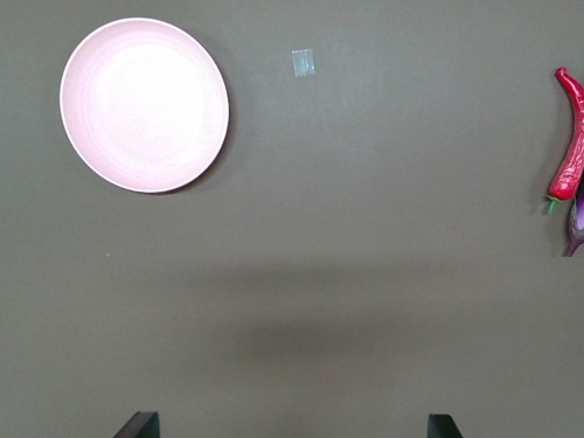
**The pink plate: how wide, in mm? Digits only.**
202

**how far away is the red chili pepper from the camera in this shot
[mm] Digits only.**
555

**How far does the camera sit from the pink plate, in mm? Digits only.**
550

